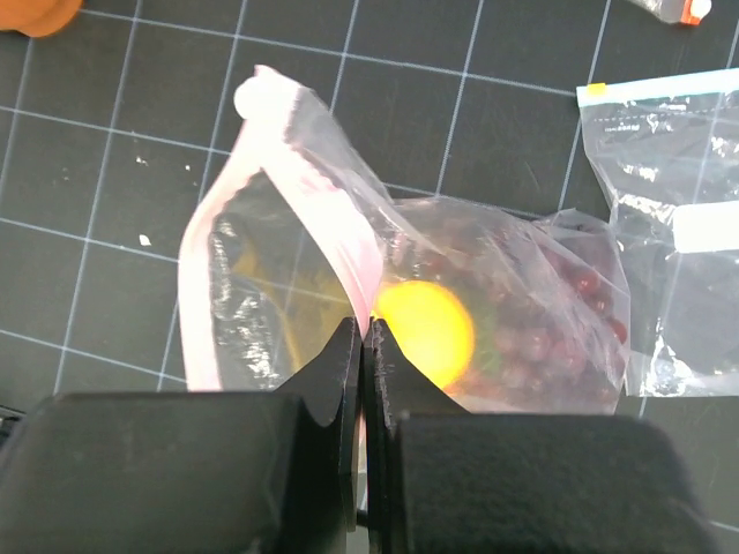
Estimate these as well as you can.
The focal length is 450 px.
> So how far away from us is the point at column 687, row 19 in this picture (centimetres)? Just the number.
37
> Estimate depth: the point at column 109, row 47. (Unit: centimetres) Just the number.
43
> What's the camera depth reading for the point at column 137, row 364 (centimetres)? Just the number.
43
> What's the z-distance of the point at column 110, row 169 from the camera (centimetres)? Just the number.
43
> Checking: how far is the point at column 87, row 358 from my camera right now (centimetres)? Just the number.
43
